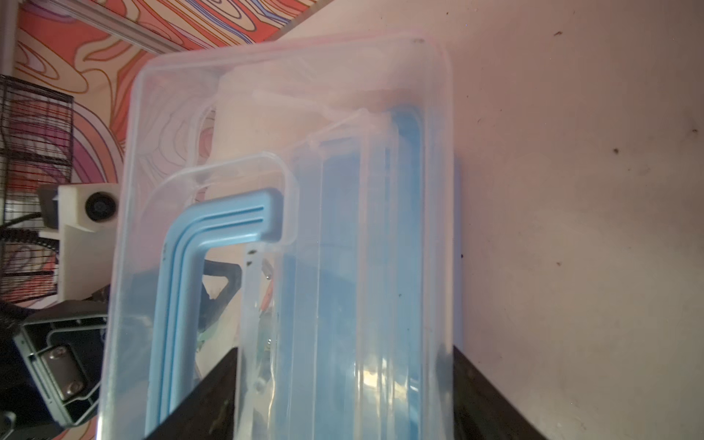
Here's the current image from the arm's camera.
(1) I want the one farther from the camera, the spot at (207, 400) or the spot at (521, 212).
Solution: The spot at (521, 212).
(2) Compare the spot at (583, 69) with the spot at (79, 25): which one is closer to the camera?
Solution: The spot at (583, 69).
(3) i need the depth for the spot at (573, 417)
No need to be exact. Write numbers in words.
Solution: Fourteen centimetres.
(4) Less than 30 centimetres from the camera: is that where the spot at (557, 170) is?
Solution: Yes.
